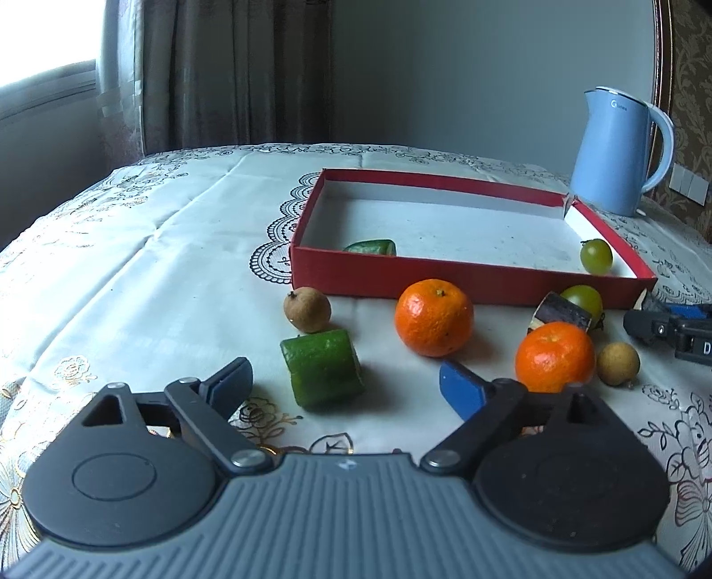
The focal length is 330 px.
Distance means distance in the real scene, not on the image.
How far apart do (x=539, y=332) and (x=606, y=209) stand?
51.0 centimetres

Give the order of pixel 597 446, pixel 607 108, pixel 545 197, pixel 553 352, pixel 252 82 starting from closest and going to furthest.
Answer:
pixel 597 446, pixel 553 352, pixel 545 197, pixel 607 108, pixel 252 82

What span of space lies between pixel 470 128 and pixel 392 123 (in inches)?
11.99

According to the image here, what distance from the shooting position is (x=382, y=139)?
1.242 metres

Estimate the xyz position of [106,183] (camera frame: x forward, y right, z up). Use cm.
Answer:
(46.6, -43.7, 18.0)

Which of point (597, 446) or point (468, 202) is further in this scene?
point (468, 202)

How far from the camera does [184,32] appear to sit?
554mm

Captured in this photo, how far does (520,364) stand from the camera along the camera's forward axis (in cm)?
14.5

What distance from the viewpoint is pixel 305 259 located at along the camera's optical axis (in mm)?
205

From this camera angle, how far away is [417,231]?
0.302 meters

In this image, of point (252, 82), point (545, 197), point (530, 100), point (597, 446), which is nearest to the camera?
point (597, 446)

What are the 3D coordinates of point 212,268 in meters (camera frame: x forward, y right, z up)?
(0.243, -0.104, 0.011)

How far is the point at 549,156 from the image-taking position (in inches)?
39.93

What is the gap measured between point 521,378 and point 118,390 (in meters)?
0.170

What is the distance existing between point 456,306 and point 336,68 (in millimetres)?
1333

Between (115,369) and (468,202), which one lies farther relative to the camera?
(468,202)

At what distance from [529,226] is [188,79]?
784mm

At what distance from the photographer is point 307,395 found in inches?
5.38

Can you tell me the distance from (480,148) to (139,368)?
1276 millimetres

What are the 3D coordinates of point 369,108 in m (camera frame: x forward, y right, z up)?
(1.196, 0.091, 0.697)

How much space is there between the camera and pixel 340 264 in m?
0.204

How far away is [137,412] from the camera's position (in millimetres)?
74
